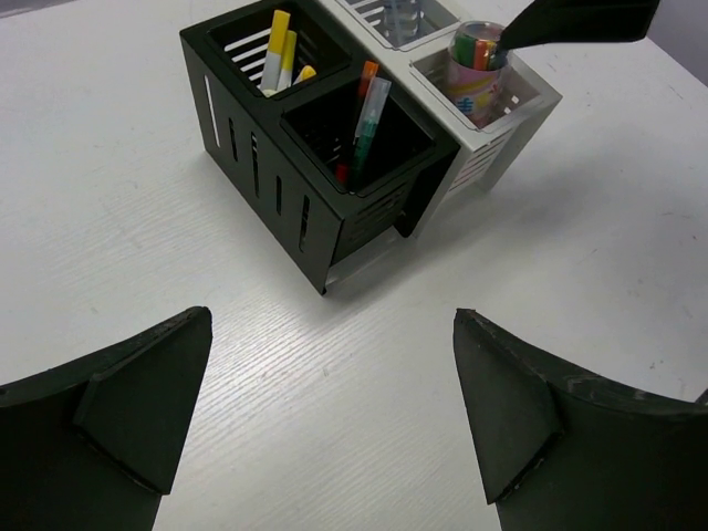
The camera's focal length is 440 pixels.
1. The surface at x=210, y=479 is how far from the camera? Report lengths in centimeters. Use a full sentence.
Seen from the camera, the surface at x=210, y=479 lies at a depth of 30.7 centimeters.
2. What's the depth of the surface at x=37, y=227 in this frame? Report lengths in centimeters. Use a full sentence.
The z-distance from the camera to the surface at x=37, y=227 is 36.5 centimeters.
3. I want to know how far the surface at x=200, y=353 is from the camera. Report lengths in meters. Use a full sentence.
The distance from the camera to the surface at x=200, y=353 is 0.139 meters.
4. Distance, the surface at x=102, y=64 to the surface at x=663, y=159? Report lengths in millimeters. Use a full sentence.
The vector from the surface at x=102, y=64 to the surface at x=663, y=159 has a length of 639 millimeters.
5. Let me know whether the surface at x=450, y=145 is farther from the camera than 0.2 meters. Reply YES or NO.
YES.
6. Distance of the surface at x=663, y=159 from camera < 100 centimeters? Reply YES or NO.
YES.
